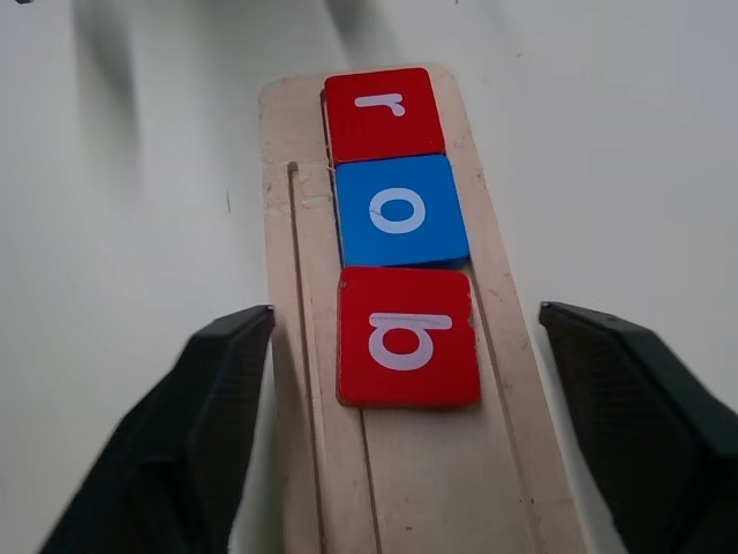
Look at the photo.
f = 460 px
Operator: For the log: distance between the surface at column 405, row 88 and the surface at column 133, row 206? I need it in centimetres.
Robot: approximately 7.6 cm
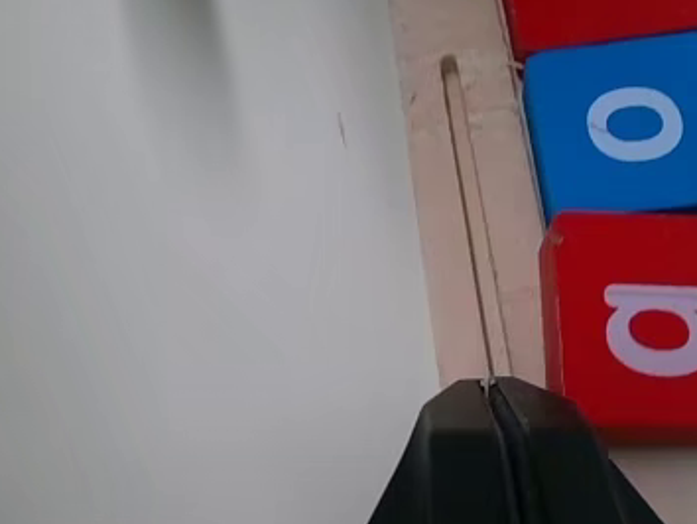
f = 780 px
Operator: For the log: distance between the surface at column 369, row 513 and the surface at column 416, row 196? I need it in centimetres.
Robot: approximately 4.4 cm
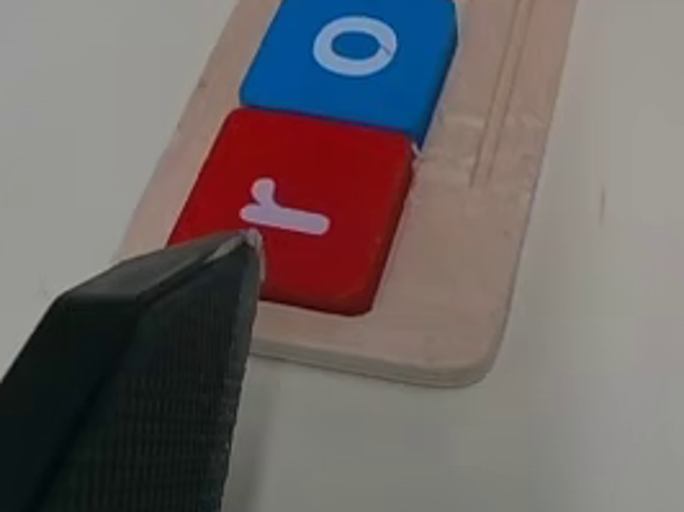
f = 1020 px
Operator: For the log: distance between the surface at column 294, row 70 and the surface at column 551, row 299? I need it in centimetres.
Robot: approximately 5.1 cm
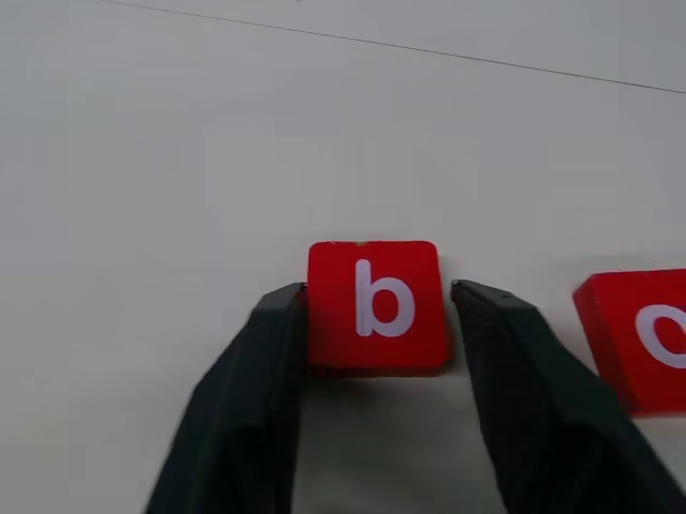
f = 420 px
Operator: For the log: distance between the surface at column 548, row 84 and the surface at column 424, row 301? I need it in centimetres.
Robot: approximately 11.4 cm
